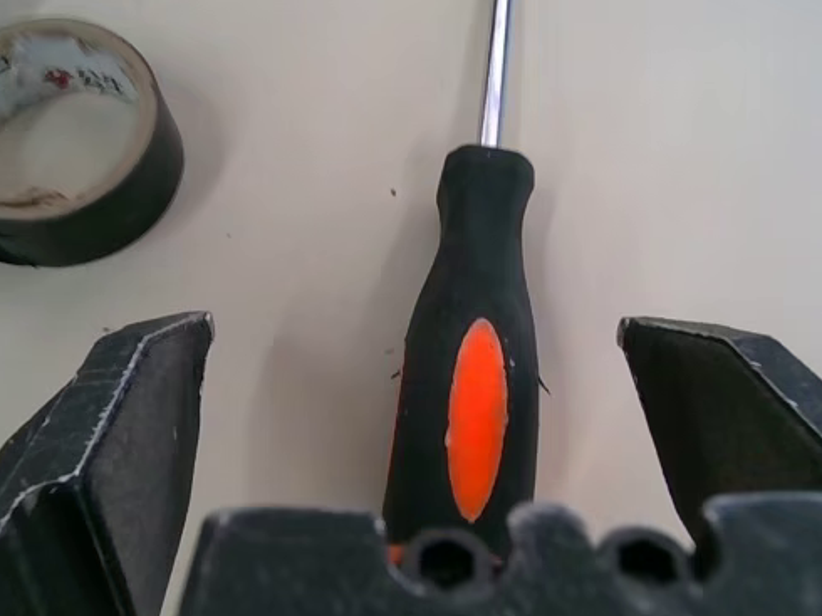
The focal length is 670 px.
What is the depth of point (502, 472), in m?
0.104
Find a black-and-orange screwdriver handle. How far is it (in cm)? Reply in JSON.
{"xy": [475, 368], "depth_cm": 10.9}
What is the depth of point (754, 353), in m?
0.074
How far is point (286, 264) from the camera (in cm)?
14.0
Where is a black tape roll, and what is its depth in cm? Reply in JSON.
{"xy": [39, 118], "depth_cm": 14.8}
